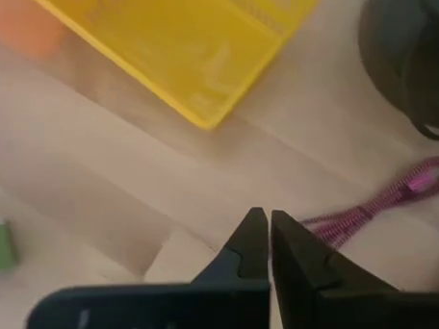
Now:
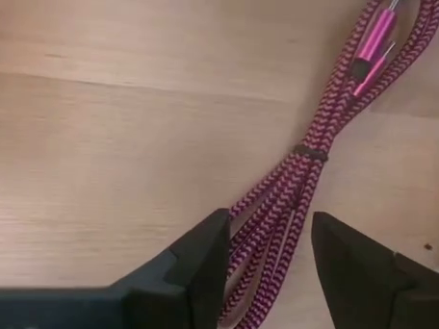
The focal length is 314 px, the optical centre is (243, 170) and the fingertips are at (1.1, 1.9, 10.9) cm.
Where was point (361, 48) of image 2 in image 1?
[409, 183]
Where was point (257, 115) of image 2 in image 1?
[346, 187]
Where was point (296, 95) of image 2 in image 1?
[368, 187]
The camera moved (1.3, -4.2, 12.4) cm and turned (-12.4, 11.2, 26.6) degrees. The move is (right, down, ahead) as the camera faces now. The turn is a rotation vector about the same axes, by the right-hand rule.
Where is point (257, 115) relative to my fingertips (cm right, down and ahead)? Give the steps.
Same point in image 1: (346, 187)
Lens distortion: small
Corrected for the turn = (346, 187) rotated by (12.4, -11.2, -26.6) degrees = (266, 88)
Disparity in y = 88 - 115 = -27 px
Pixels from centre = 88 - 170 = -82 px
Depth = (focal length * move down - pixels from centre * move ahead) / disparity = (314 * (-4.2) - (-82) * 12.4) / (-27) = (-1318.8 - (-1016.8)) / (-27) = -302 / (-27) = 11.2 cm
Right of the camera = (x - centre x) * depth / focal length = (257 - 243) * 11.2 / 314 = 0.5 cm
Down from the camera = (y - centre y) * depth / focal length = (115 - 170) * 11.2 / 314 = -2.0 cm
Offset = (right, down, depth) - fingertips = (0.5, -2.0, 11.2) - (1.1, 1.9, 10.9) = (-0.6, -3.9, 0.3) cm
If I closed now, would that point be between the fingertips? no
